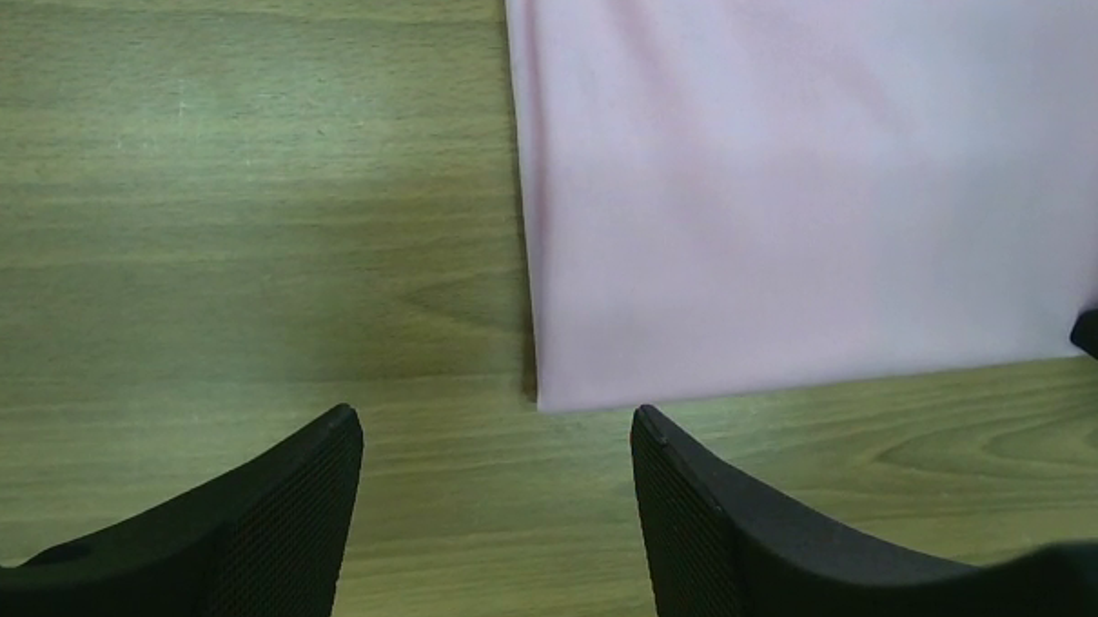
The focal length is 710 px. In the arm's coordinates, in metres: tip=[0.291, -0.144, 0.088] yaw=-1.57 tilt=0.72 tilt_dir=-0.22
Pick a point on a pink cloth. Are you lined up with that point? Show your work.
Pink cloth: pixel (810, 106)
Going straight down, the gripper lands at: (456, 354)
Offset right in the image ≈ 0.111 m
Offset up in the image ≈ 0.076 m
Image right, in the arm's axes = (cos(yaw), sin(yaw)) = (cos(-1.57), sin(-1.57)) = (0.001, -1.000)
Image up, in the arm's axes = (-sin(yaw), cos(yaw)) = (1.000, 0.001)
Move = offset right × image right + offset up × image up = 0.111 × (0.001, -1.000) + 0.076 × (1.000, 0.001) = (0.076, -0.111) m
Target = tip + move = (0.291, -0.144) + (0.076, -0.111) = (0.367, -0.255) m
Distance to move = √(0.076² + (-0.111)²) = 0.135 m
Lined up (within 0.02 m)? 0.135 ≥ 0.02, so no
